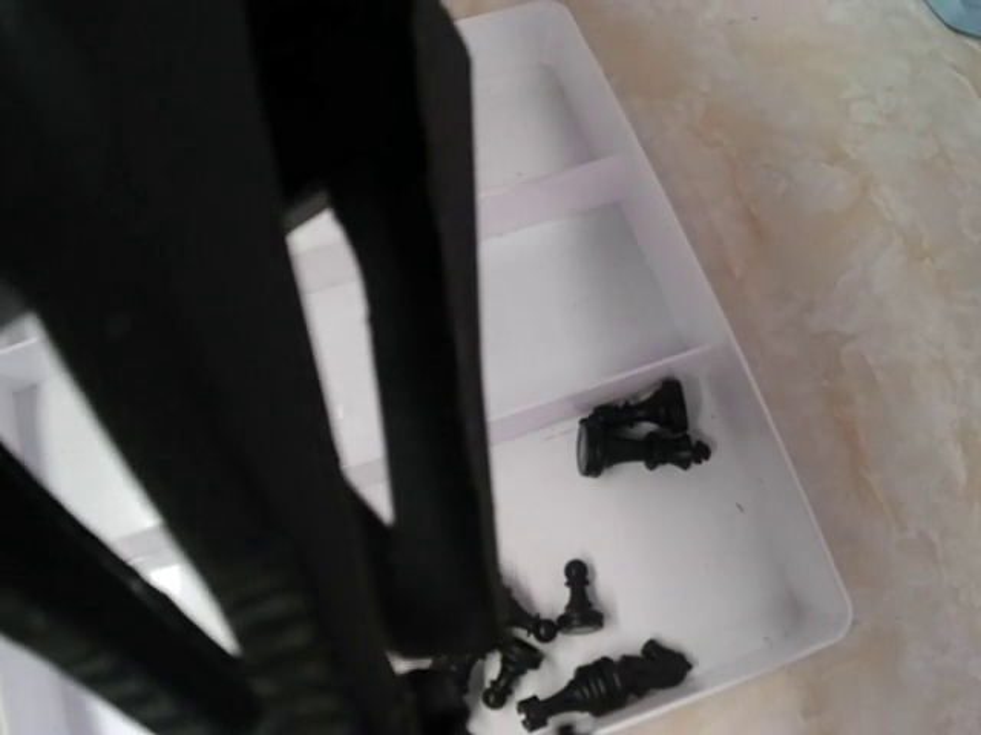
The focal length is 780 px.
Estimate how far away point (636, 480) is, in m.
0.271
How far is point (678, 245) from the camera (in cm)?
27.3
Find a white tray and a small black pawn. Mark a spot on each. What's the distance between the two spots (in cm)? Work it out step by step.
White tray: pixel (710, 559), depth ≈ 26.2 cm
Small black pawn: pixel (580, 619), depth ≈ 24.5 cm
Gap in the image plane ≈ 5.0 cm
Depth gap = 26.2 - 24.5 = 1.7 cm
Total distance = √(gap in the image plane² + depth gap²) = √(5.0² + 1.7²) = 5.3 cm
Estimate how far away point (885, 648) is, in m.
0.251
